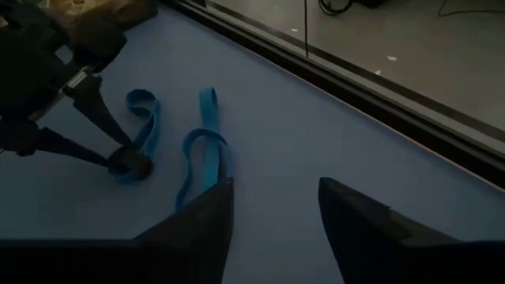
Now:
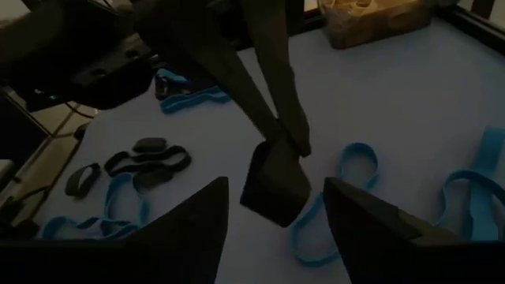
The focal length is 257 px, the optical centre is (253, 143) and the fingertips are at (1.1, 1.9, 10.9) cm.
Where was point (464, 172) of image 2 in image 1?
[200, 130]
